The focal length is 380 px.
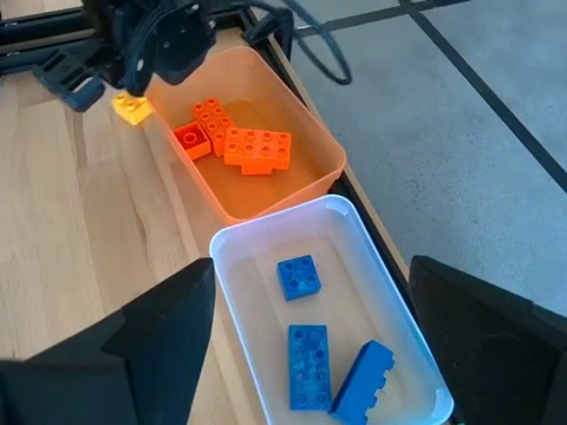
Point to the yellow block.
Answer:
(132,109)

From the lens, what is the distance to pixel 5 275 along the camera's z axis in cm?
34.3

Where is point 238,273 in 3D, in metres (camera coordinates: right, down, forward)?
(-0.043, 0.057, 0.359)

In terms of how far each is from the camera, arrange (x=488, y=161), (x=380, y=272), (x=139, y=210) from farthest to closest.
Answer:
(x=488, y=161), (x=139, y=210), (x=380, y=272)

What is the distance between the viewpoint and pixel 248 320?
341 mm

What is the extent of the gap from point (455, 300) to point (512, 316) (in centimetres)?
1.5

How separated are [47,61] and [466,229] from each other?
4.314 ft

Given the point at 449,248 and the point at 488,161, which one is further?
the point at 488,161

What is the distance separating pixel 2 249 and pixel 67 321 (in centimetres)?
10.1

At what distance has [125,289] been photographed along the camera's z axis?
0.346 m

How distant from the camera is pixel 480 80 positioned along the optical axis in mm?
1670

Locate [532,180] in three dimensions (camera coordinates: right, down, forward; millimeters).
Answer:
(935, -122, 1442)

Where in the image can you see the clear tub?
(375, 294)

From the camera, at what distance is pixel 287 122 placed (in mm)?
414

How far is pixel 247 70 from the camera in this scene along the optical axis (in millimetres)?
429

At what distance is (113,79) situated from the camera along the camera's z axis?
0.340 m

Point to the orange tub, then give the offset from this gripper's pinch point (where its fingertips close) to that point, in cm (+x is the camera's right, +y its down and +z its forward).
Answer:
(254,194), offset (-3.9, -3.7, 29.1)

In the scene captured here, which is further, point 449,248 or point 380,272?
point 449,248

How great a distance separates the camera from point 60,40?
18.41 inches

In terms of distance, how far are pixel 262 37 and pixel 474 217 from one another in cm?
113.2
